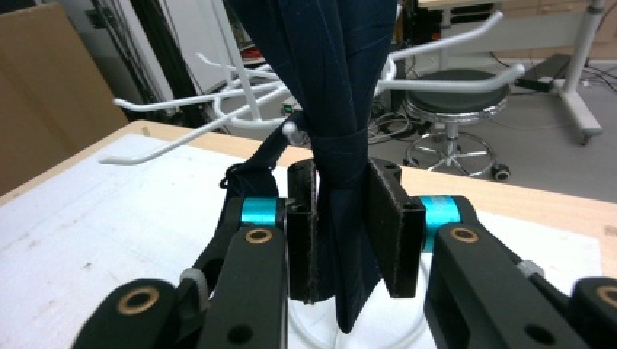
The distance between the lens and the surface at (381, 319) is 26.7 cm.
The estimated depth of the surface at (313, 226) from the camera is 8.1 cm.
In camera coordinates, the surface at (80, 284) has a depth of 36.1 cm.
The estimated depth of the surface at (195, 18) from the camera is 220.6 cm.
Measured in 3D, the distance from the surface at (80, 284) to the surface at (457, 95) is 108.8 cm.
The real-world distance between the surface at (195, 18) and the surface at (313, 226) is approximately 252.3 cm.
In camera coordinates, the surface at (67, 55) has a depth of 164.2 cm.
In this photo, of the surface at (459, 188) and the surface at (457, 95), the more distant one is the surface at (457, 95).
